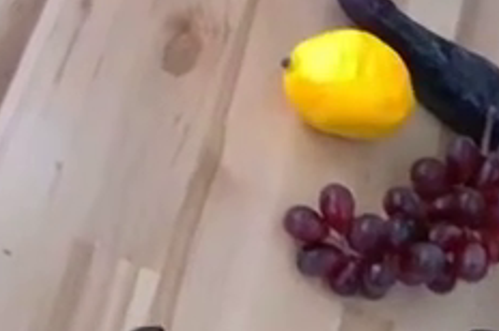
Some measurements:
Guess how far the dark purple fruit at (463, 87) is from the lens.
about 37.6 cm
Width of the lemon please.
about 6.1 cm
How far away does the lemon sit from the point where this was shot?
about 32.7 cm
